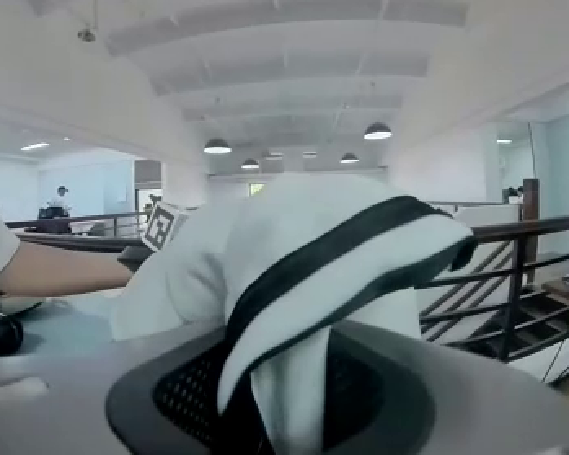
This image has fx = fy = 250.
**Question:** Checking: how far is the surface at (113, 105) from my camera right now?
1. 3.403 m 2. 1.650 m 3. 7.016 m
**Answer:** 1. 3.403 m

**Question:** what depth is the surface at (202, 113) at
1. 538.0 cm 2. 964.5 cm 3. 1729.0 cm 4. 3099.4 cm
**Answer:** 1. 538.0 cm

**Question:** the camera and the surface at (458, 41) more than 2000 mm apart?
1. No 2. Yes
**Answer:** 2. Yes

